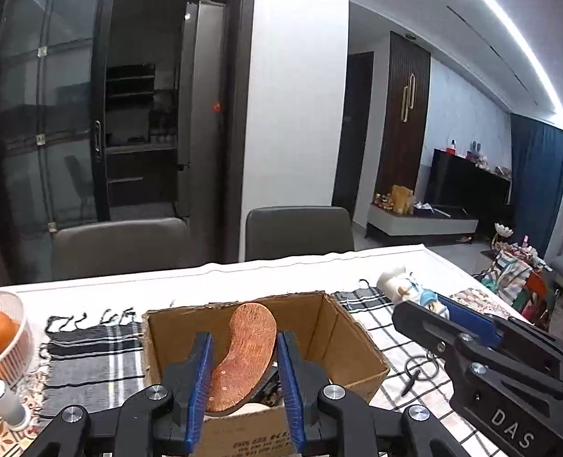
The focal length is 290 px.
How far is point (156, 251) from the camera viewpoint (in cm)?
64.4

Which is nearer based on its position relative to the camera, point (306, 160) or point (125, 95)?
point (306, 160)

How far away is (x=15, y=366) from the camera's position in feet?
0.82

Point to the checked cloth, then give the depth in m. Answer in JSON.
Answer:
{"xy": [90, 361], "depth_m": 0.346}

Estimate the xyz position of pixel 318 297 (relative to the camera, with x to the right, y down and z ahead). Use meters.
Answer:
(0.049, 0.088, 0.362)

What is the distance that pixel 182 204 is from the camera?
1.67m

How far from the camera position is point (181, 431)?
2.29 inches

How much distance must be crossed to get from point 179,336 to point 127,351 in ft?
0.56

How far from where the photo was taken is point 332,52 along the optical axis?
4.680 ft

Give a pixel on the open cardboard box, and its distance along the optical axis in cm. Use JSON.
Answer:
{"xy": [359, 365], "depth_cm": 29.5}

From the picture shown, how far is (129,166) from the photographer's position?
9.049ft

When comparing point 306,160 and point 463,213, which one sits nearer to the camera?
point 306,160

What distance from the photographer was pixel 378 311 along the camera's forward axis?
0.59 m

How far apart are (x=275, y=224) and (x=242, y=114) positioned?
0.82 metres

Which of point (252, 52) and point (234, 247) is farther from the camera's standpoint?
point (234, 247)

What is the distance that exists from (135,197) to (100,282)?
2.71 metres

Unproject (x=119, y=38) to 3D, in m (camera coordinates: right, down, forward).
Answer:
(-1.622, -2.175, 2.220)

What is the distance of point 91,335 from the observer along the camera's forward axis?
0.40 meters

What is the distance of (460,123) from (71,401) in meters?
4.25
